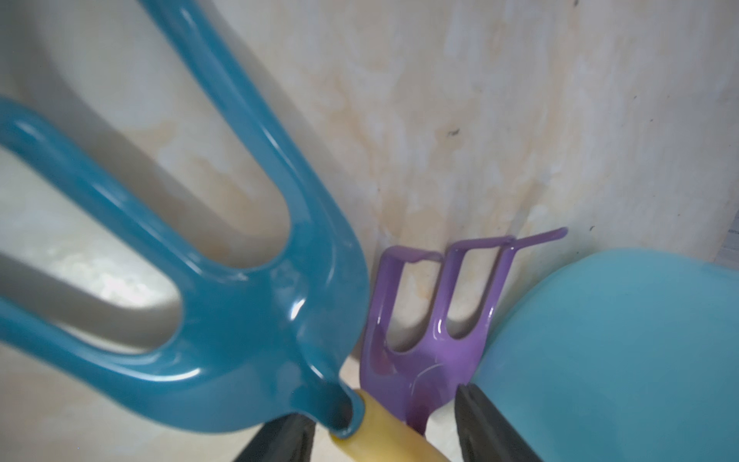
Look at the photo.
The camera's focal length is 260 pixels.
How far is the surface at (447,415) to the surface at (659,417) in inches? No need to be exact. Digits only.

4

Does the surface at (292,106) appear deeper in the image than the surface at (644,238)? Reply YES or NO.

NO

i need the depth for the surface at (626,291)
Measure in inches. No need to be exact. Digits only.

4

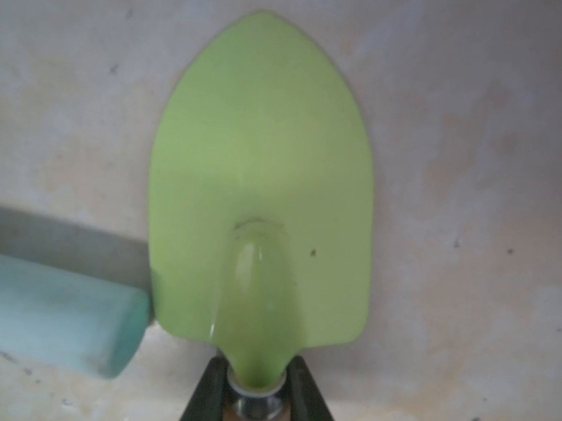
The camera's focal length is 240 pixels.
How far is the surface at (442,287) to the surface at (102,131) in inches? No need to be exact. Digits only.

5

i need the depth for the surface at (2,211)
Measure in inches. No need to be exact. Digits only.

3

